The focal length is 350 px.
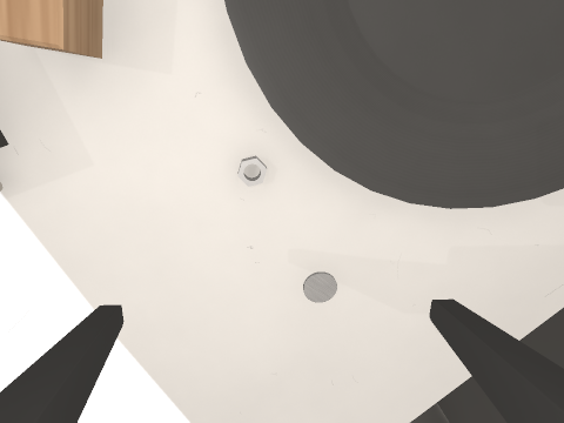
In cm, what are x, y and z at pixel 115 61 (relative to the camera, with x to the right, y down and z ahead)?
(-7.6, -6.8, 15.4)

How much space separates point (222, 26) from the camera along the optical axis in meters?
0.15

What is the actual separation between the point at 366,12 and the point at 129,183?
0.14 meters

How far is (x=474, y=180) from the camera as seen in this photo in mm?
178

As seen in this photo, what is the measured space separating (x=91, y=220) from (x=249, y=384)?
14.0cm

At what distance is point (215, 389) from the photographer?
0.724 ft

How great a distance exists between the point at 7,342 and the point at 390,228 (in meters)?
0.23

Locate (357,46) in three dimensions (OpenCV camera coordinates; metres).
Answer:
(0.033, -0.073, 0.159)

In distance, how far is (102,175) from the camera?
0.17 m

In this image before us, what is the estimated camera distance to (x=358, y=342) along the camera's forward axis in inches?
8.66

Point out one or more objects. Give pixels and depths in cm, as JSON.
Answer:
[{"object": "nut", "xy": [257, 178], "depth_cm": 17.4}, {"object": "coin", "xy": [320, 287], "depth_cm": 20.2}]

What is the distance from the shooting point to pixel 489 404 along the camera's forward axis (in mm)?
413

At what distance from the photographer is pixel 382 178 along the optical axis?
0.563ft

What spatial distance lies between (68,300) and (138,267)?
4.6 cm

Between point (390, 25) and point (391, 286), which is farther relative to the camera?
point (391, 286)

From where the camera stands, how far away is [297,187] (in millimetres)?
183
